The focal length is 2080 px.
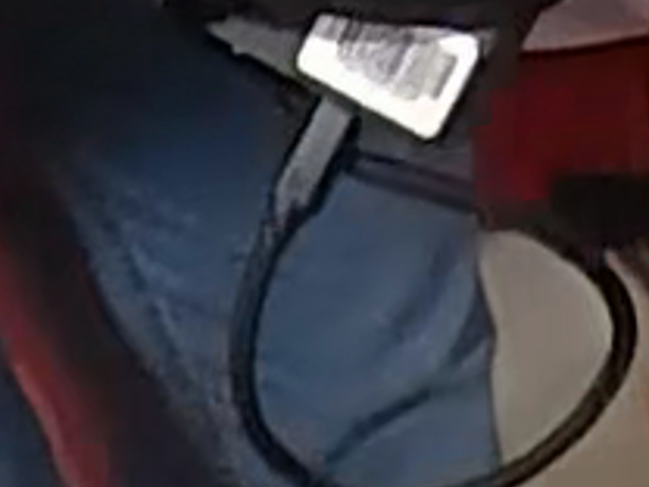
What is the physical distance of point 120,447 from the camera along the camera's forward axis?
68.8 cm

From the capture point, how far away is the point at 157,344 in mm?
643

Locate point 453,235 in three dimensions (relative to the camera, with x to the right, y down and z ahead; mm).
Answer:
(41, -2, 655)

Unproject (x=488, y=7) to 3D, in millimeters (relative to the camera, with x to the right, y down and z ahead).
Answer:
(30, -43, 378)

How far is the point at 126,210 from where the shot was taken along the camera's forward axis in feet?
2.05

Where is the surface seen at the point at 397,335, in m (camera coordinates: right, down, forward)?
(0.023, 0.028, 0.646)

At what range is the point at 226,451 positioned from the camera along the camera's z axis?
65.4cm

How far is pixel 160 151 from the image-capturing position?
606 mm

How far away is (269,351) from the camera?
63.8 centimetres

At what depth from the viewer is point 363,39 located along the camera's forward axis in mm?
386

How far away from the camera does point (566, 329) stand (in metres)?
1.01

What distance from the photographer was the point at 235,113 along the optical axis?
1.918 ft
